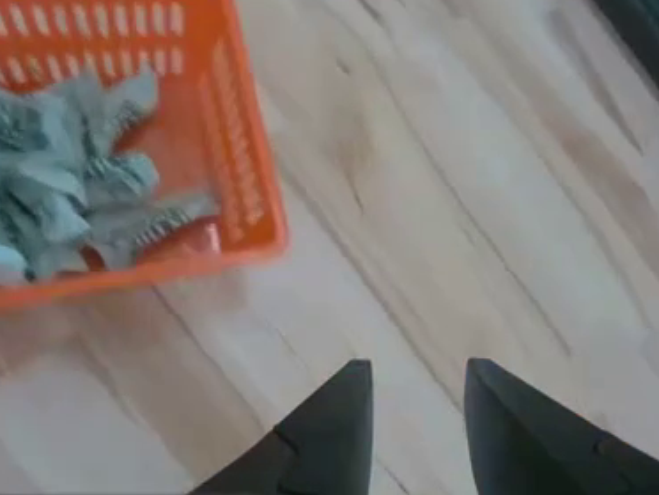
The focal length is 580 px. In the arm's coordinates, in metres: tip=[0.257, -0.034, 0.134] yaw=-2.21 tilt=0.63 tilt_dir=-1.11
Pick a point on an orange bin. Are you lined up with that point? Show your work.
Orange bin: pixel (18, 27)
Going straight down, the gripper lands at: (278, 391)
Gap right in the picture ≈ -0.107 m
Gap up in the picture ≈ 0.131 m
Picture right, in the arm's axes = (cos(yaw), sin(yaw)) = (cos(-2.21), sin(-2.21)) = (-0.597, -0.803)
Picture up, in the arm's axes = (-sin(yaw), cos(yaw)) = (0.803, -0.597)
Move = gap right × picture right + gap up × picture up = -0.107 × (-0.597, -0.803) + 0.131 × (0.803, -0.597) = (0.169, 0.008) m
Goal = tip + move = (0.257, -0.034) + (0.169, 0.008) = (0.426, -0.026) m
Length of the move = √(0.169² + 0.008²) = 0.169 m
Lined up (within 0.02 m)? 0.169 ≥ 0.02, so no
